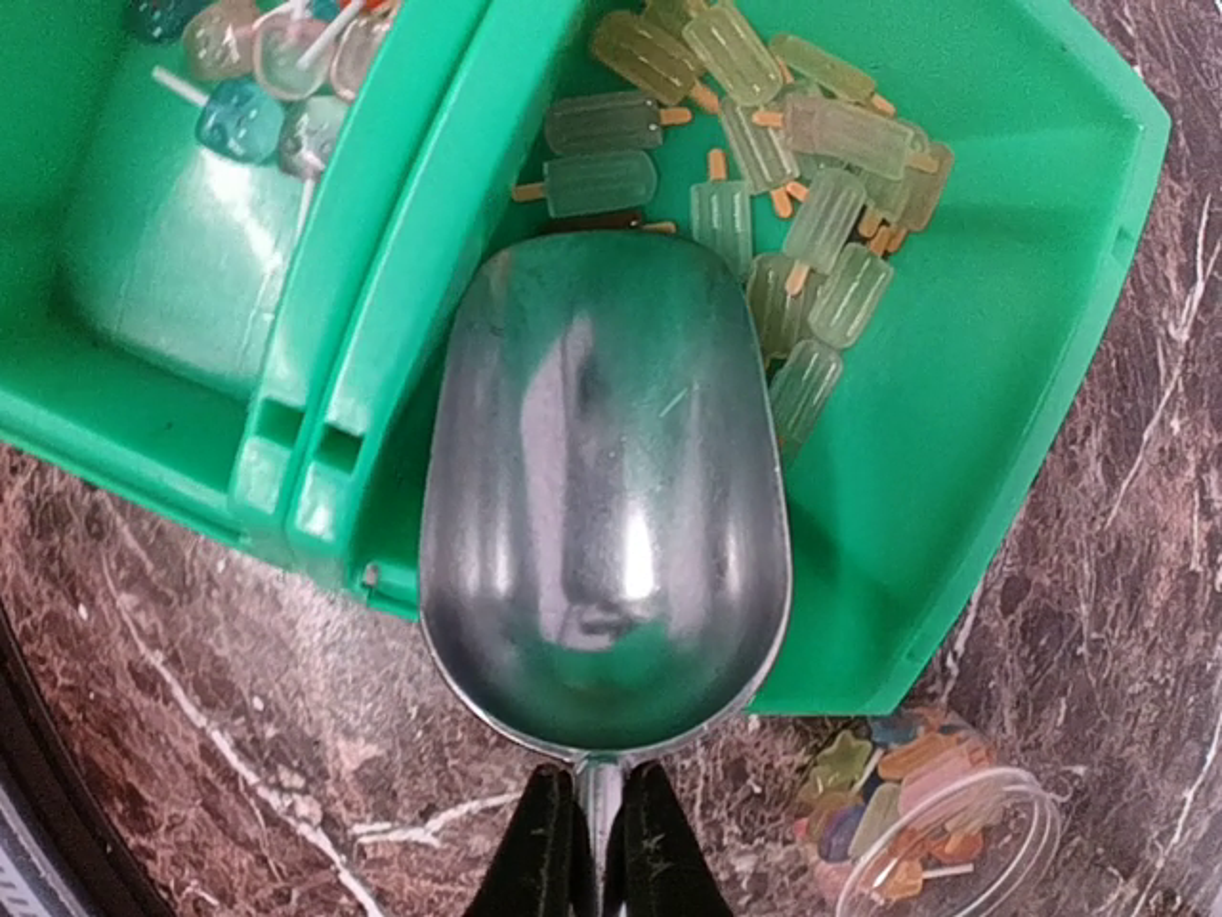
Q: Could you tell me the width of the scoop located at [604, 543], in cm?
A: 5.8 cm
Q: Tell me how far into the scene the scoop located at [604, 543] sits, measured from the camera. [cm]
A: 10.2 cm
